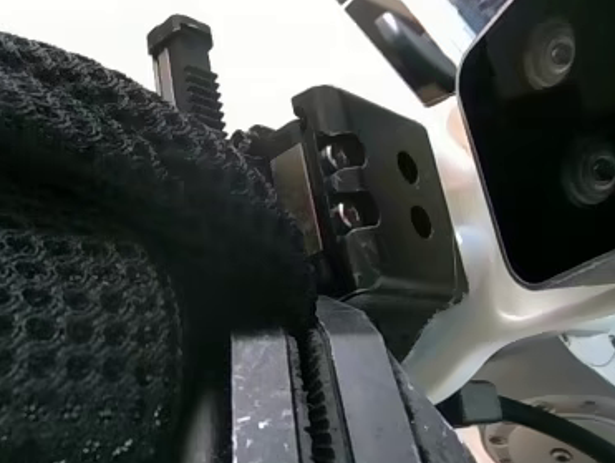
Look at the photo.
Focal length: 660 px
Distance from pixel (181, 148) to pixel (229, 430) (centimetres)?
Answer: approx 3.3 centimetres
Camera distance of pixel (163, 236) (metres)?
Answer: Roughly 0.075 metres.
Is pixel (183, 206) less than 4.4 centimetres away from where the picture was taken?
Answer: No
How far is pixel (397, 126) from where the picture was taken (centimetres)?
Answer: Around 13.6 centimetres.
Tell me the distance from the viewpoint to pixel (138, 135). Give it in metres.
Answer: Pixel (138, 135) sits about 0.075 metres away.
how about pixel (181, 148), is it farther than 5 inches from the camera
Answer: No
